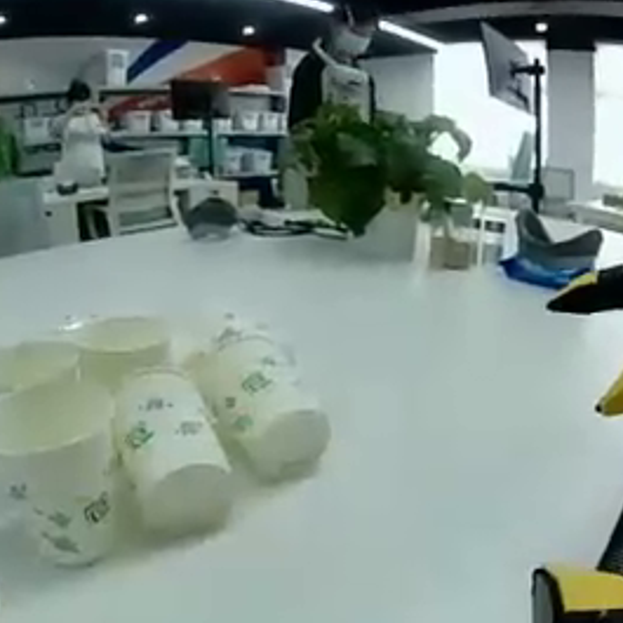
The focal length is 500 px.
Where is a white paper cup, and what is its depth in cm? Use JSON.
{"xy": [170, 450], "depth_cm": 25.5}
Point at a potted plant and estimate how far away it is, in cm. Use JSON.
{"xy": [374, 172], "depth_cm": 82.1}
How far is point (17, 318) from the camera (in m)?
0.625
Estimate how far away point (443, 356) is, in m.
0.496
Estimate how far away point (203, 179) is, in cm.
350.1
